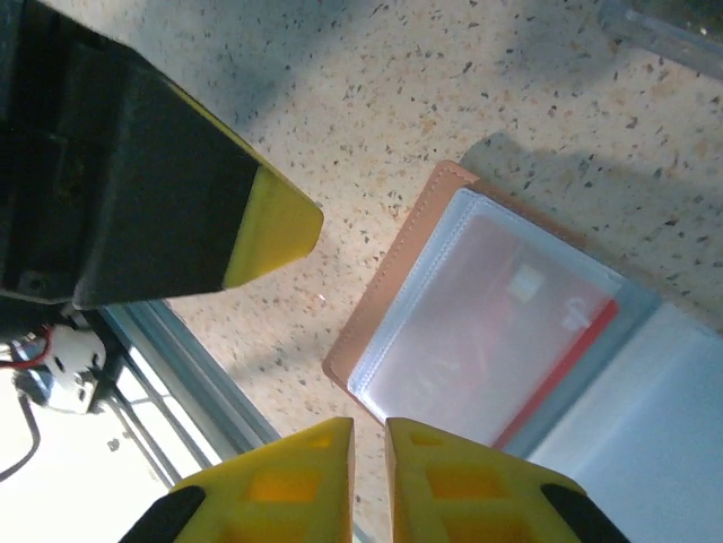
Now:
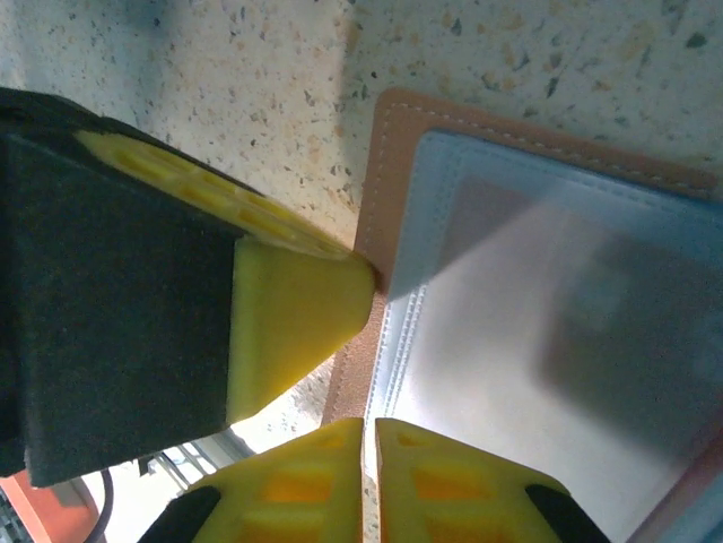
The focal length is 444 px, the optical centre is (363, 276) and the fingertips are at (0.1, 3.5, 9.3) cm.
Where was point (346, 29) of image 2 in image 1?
[425, 122]
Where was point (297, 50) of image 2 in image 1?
[390, 121]
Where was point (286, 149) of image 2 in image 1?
[360, 173]
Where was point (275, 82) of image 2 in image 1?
[367, 132]
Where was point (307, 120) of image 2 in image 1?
[382, 160]
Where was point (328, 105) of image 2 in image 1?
[399, 156]
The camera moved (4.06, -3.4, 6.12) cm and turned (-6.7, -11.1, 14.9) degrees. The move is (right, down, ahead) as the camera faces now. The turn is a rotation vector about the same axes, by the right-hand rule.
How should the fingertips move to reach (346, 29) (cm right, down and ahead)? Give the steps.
In image 1: (425, 122)
Lens distortion: small
Corrected for the turn = (425, 122) rotated by (6.7, 11.1, -14.9) degrees = (467, 30)
Disparity in x = 467 - 346 = 121 px
Pixels from centre = 467 - 363 = 104 px
Depth = (focal length * move right - pixels from centre * move ahead) / disparity = (444 * 4.06 - 104 * 6.12) / 121 = (1802.64 - 636.48) / 121 = 1166.16 / 121 = 9.6 cm
Right of the camera = (x - centre x) * depth / focal length = (346 - 363) * 9.6 / 444 = -0.4 cm
Down from the camera = (y - centre y) * depth / focal length = (29 - 276) * 9.6 / 444 = -5.3 cm
From the fingertips = (right, down, depth) - fingertips = (-0.4, -5.3, 9.6) - (0.1, 3.5, 9.3) = (-0.5, -8.8, 0.3) cm
Between the fingers? no
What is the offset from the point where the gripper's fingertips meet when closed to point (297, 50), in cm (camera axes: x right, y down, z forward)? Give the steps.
In image 1: (390, 121)
Lens distortion: small
Corrected for the turn = (390, 121) rotated by (6.7, 11.1, -14.9) degrees = (430, 43)
Disparity in x = 430 - 297 = 133 px
Pixels from centre = 430 - 363 = 67 px
Depth = (focal length * move right - pixels from centre * move ahead) / disparity = (444 * 4.06 - 67 * 6.12) / 133 = (1802.64 - 410.04) / 133 = 1392.6 / 133 = 10.5 cm
Right of the camera = (x - centre x) * depth / focal length = (297 - 363) * 10.5 / 444 = -1.6 cm
Down from the camera = (y - centre y) * depth / focal length = (50 - 276) * 10.5 / 444 = -5.3 cm
From the fingertips = (right, down, depth) - fingertips = (-1.6, -5.3, 10.5) - (0.1, 3.5, 9.3) = (-1.7, -8.8, 1.2) cm
Between the fingers? no
